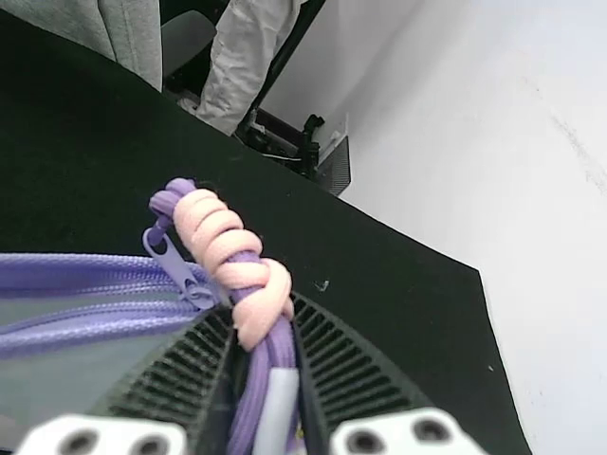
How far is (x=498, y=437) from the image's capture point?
494mm

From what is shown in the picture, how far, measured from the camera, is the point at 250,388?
10.6cm

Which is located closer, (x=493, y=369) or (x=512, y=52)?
(x=493, y=369)

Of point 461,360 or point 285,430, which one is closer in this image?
point 285,430

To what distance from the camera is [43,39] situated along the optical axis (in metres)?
0.499

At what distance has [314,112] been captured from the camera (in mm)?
1898

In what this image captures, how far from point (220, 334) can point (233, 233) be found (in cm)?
2.8

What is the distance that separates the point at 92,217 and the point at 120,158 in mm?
85

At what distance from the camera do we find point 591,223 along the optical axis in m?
0.654

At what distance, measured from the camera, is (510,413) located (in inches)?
21.02

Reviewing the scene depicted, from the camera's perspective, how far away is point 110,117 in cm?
47.8

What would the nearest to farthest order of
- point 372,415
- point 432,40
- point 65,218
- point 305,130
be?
point 372,415
point 65,218
point 432,40
point 305,130

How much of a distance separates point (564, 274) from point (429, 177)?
1.473ft

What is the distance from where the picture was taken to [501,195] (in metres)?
0.832

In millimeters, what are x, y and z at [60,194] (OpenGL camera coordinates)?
(-213, 26, -389)

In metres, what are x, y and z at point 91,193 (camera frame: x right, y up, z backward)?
(-0.193, 0.028, -0.406)

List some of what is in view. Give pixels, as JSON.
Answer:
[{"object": "pink braided cord", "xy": [229, 246]}]

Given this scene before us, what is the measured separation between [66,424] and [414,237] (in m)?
0.999
